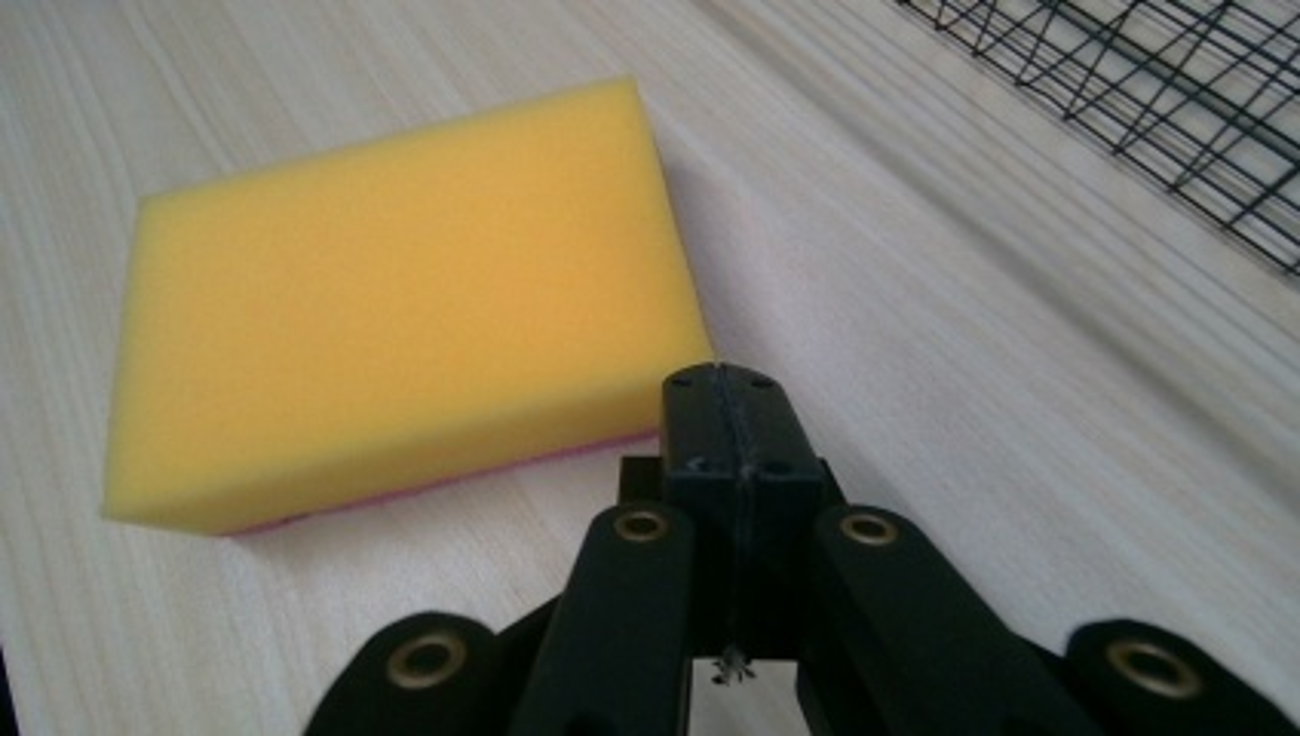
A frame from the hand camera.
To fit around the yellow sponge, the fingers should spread 6.9 cm.
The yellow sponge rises 3.1 cm from the table.
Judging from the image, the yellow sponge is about 10.7 cm long.
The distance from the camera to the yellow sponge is 12.0 cm.
